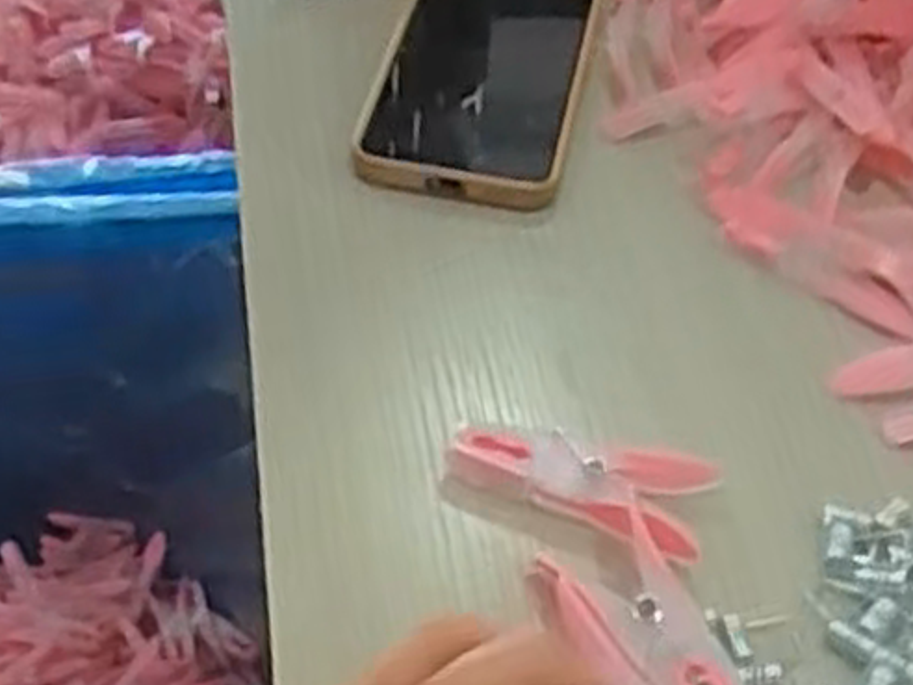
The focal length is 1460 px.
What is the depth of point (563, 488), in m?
0.419
